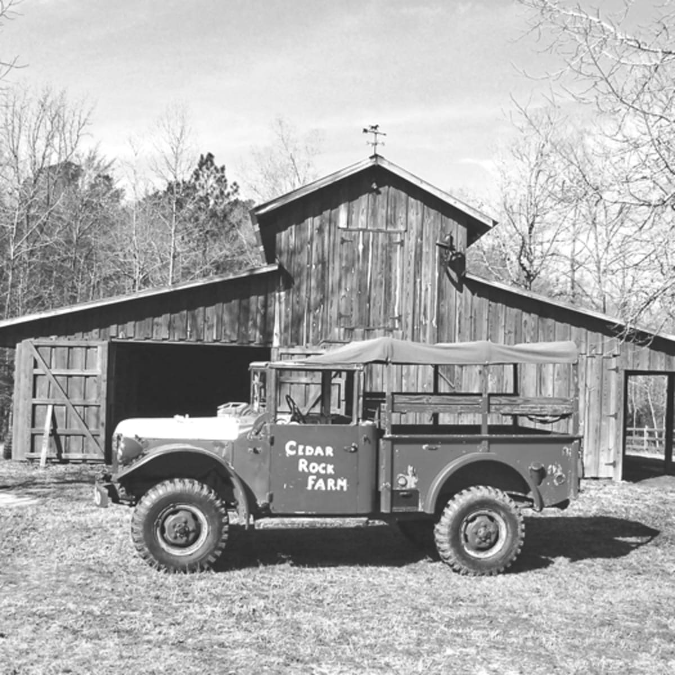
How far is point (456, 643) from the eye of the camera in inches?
253

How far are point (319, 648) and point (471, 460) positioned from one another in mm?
3220

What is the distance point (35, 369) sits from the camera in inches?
644

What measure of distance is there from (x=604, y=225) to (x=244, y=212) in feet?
112

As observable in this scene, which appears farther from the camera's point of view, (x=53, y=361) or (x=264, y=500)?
(x=53, y=361)

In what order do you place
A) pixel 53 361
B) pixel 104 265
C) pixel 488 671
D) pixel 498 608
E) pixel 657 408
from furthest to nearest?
pixel 657 408 > pixel 104 265 > pixel 53 361 > pixel 498 608 > pixel 488 671

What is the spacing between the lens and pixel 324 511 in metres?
8.59

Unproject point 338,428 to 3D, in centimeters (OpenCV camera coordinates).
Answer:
(1, 95, 866)

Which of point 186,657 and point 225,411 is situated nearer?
point 186,657

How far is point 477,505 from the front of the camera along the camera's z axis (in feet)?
28.8

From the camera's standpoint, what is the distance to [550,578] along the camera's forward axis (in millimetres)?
8727

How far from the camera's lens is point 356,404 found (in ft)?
28.6

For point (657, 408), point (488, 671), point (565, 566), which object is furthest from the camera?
point (657, 408)

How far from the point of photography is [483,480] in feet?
30.2

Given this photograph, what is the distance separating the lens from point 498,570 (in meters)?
8.71

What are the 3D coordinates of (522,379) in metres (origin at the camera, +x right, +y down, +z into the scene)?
(3.78, 0.86, 17.02)

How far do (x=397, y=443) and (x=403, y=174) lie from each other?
30.4 feet

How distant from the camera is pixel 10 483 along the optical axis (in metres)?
14.1

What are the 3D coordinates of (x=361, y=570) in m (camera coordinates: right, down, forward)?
(0.25, 2.47, 8.80)

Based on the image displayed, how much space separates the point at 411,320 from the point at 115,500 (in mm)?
9218

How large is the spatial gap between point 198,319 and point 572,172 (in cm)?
746

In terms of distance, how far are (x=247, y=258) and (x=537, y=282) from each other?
1360 centimetres

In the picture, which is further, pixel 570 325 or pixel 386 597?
pixel 570 325
